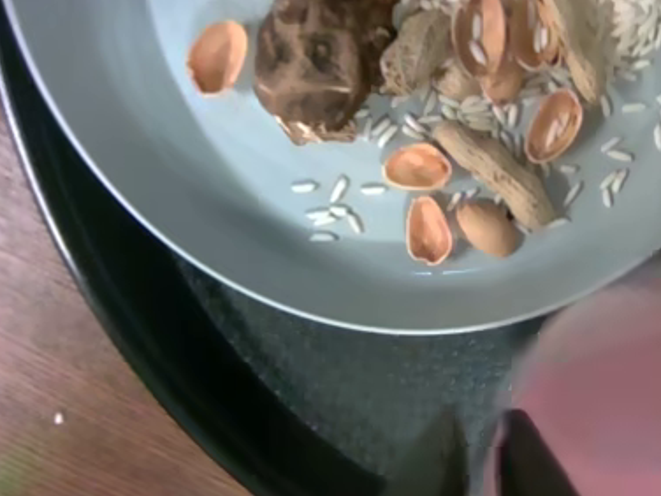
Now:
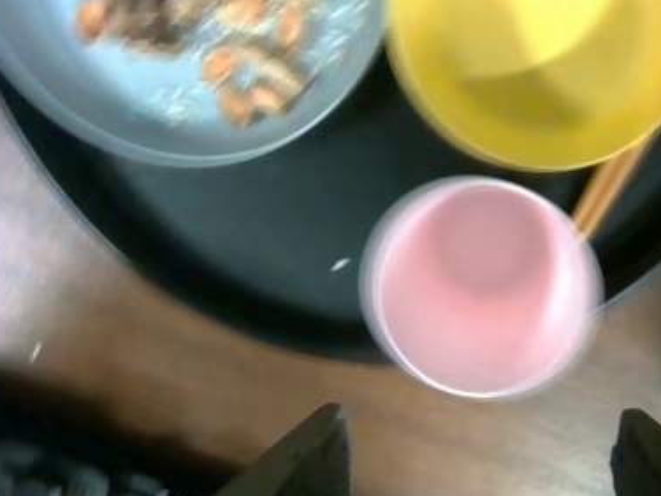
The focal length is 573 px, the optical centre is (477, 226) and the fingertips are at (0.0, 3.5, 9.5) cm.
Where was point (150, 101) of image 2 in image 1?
[287, 196]
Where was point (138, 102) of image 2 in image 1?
[267, 197]
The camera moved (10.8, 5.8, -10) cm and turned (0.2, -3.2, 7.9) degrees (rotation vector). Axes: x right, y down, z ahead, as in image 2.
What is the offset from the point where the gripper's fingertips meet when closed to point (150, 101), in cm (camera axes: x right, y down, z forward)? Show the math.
Same point in image 1: (287, 196)
Lens distortion: small
Corrected for the turn = (287, 196) rotated by (-0.2, 3.2, -7.9) degrees = (320, 222)
Disparity in x = 320 - 150 = 170 px
Pixels from centre = 320 - 477 = -157 px
Depth = (focal length * move right - pixels from centre * move ahead) / disparity = (573 * 10.8 - (-157) * (-10)) / 170 = (6188.4 - 1570) / 170 = 4618.4 / 170 = 27.2 cm
Right of the camera ≈ -15.7 cm
Down from the camera ≈ -6.0 cm
From the fingertips = (right, down, depth) - fingertips = (-15.7, -6.0, 27.2) - (0.0, 3.5, 9.5) = (-15.7, -9.5, 17.7) cm
Would closing now pinch that exact spot? no
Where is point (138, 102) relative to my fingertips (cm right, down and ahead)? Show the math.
Same point in image 1: (267, 197)
Lens distortion: small
Corrected for the turn = (267, 197) rotated by (-0.2, 3.2, -7.9) degrees = (301, 226)
Disparity in x = 301 - 138 = 163 px
Pixels from centre = 301 - 477 = -176 px
Depth = (focal length * move right - pixels from centre * move ahead) / disparity = (573 * 10.8 - (-176) * (-10)) / 163 = (6188.4 - 1760) / 163 = 4428.4 / 163 = 27.2 cm
Right of the camera ≈ -16.3 cm
Down from the camera ≈ -5.9 cm
From the fingertips = (right, down, depth) - fingertips = (-16.3, -5.9, 27.2) - (0.0, 3.5, 9.5) = (-16.3, -9.4, 17.7) cm
Would closing now pinch that exact spot? no
